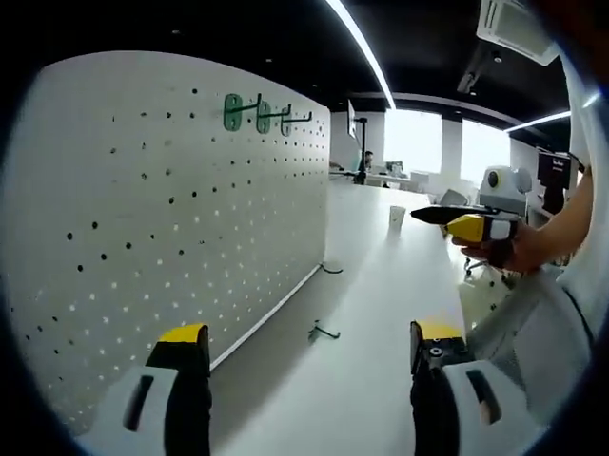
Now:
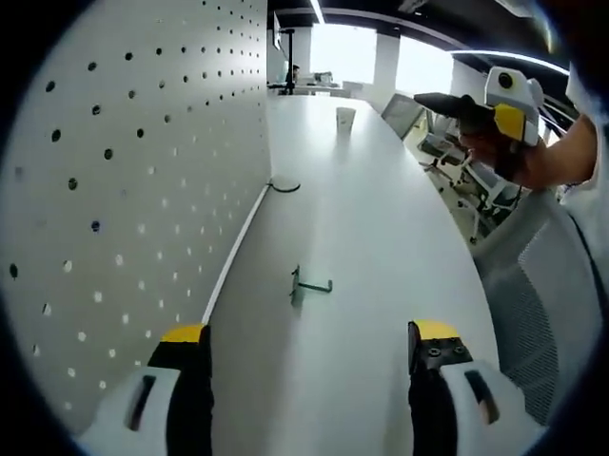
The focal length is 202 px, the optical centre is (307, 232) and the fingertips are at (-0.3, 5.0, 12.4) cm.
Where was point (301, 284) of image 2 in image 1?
[318, 328]
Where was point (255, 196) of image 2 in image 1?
[306, 271]
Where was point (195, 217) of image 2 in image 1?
[250, 276]
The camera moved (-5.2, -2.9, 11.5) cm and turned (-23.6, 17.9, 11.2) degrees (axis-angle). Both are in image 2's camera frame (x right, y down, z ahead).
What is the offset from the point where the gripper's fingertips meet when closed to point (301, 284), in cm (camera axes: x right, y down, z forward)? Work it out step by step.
In image 1: (318, 328)
Lens distortion: too large to triangulate
Estimated depth ≈ 20.7 cm
Right of the camera ≈ -0.7 cm
Down from the camera ≈ 5.5 cm
Offset = (right, down, depth) − fingertips = (-0.7, 5.5, 20.7) − (-0.3, 5.0, 12.4) = (-0.4, 0.5, 8.3) cm
Is that point where the fingertips would close? no
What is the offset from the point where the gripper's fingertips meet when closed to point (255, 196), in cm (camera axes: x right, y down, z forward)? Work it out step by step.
In image 1: (306, 271)
Lens distortion: too large to triangulate
Estimated depth ≈ 29.9 cm
Right of the camera ≈ -8.1 cm
Down from the camera ≈ -5.5 cm
Offset = (right, down, depth) − fingertips = (-8.1, -5.5, 29.9) − (-0.3, 5.0, 12.4) = (-7.8, -10.5, 17.5) cm
Is that point where the fingertips would close? no
